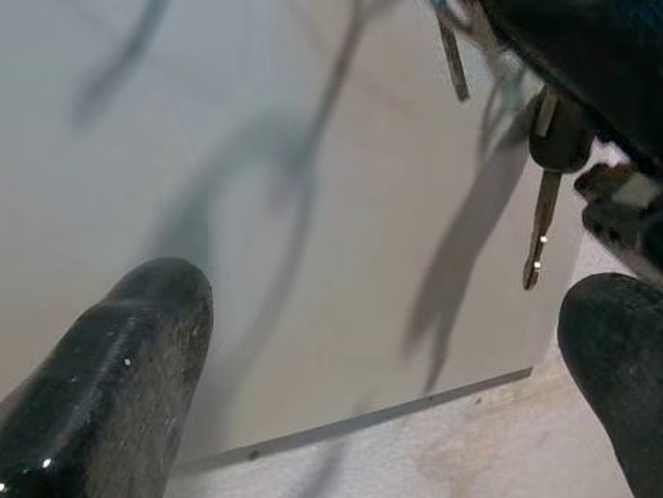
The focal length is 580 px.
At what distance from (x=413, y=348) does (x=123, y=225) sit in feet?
0.406

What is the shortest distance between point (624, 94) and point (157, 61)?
0.101 metres

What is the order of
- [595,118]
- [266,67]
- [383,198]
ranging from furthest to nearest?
[383,198] → [266,67] → [595,118]

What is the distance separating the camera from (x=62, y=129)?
0.130 m

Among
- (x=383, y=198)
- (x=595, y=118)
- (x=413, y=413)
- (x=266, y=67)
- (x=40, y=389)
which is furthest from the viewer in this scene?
(x=413, y=413)

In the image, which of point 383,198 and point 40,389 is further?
point 383,198

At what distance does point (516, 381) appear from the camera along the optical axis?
27.9 centimetres

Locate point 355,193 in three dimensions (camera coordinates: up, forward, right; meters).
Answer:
(0.017, 0.179, 0.008)

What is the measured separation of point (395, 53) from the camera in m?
0.167

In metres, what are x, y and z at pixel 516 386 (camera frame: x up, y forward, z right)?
(-0.068, 0.282, 0.092)

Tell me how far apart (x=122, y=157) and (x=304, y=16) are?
5.8cm

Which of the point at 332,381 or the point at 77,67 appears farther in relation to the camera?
the point at 332,381

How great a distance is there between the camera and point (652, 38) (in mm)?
102

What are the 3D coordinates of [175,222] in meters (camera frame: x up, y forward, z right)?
(0.007, 0.153, -0.040)

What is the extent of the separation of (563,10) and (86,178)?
109 mm

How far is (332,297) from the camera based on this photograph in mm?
192

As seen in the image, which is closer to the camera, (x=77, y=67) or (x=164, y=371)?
(x=164, y=371)

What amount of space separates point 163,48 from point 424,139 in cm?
8.6

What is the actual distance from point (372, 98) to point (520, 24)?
63 mm

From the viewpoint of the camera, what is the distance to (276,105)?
0.506ft

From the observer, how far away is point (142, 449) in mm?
73

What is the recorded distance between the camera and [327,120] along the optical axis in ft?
0.538

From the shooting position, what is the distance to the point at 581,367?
93 millimetres
